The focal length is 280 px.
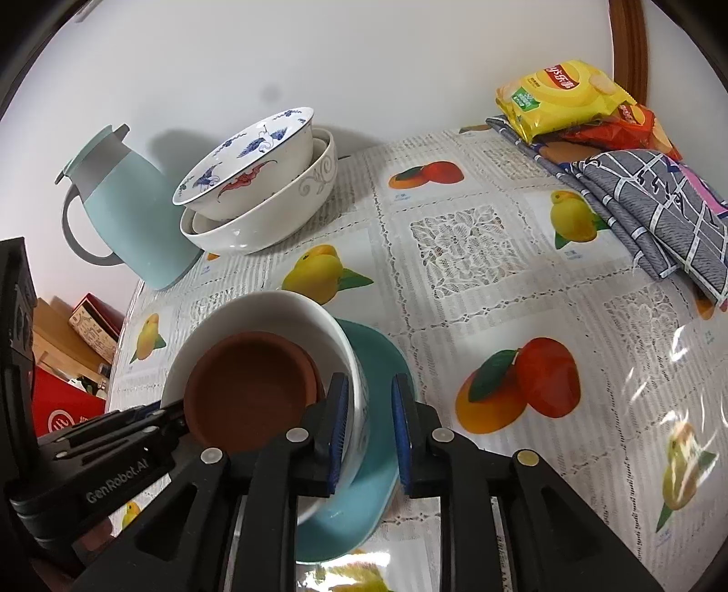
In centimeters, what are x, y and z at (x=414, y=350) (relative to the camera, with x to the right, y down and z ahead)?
(2.9, 2.6, 18.0)

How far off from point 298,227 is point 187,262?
0.19 metres

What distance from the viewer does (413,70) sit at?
10.79 inches

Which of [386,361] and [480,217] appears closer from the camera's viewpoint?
[386,361]

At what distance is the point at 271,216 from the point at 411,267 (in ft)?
0.41

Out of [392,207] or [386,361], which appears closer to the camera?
[386,361]

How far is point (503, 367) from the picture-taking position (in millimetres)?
157

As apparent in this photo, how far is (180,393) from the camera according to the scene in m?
0.13

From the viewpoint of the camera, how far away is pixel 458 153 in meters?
0.29

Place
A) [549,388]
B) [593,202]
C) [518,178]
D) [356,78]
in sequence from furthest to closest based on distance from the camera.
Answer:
[356,78]
[518,178]
[593,202]
[549,388]

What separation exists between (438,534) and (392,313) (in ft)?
0.49

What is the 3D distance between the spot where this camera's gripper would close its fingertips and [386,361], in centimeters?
2.3

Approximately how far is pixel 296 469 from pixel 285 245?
246 mm

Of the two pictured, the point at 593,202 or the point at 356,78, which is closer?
the point at 593,202

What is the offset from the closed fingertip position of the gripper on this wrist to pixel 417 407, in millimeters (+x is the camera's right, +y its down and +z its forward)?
(16, -2, -33)

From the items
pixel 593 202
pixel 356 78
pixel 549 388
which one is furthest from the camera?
pixel 356 78

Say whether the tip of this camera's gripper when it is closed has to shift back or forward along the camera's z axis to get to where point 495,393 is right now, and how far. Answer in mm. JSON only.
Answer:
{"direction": "forward", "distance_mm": 21}

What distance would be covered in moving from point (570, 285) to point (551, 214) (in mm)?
79

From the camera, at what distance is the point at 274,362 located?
5.49 inches

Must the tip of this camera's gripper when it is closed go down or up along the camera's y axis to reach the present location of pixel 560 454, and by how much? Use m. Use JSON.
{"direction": "down", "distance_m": 0.047}

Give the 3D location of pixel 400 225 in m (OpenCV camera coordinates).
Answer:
(0.028, -0.077, 0.242)

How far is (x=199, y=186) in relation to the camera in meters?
0.27

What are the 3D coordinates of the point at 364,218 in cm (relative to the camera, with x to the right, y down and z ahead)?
(-0.5, -8.9, 25.9)

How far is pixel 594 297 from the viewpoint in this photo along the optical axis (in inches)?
6.25

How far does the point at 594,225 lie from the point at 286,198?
0.914ft

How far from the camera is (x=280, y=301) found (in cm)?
14.1

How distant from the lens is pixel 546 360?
0.15 metres
